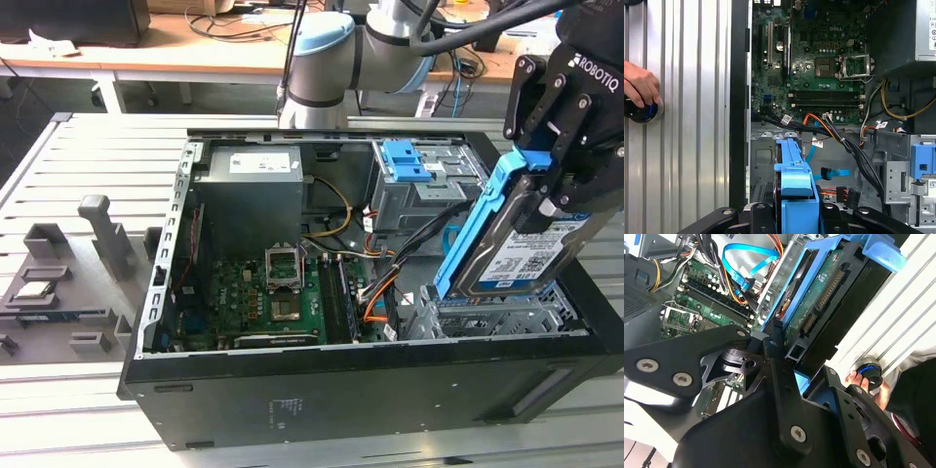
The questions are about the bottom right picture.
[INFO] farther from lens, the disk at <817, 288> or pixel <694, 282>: pixel <694, 282>
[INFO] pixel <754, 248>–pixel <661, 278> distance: 22.8 centimeters
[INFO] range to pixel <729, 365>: 10.8 centimeters
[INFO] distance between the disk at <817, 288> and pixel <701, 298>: 33.0 centimeters
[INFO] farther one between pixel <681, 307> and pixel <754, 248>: pixel <681, 307>
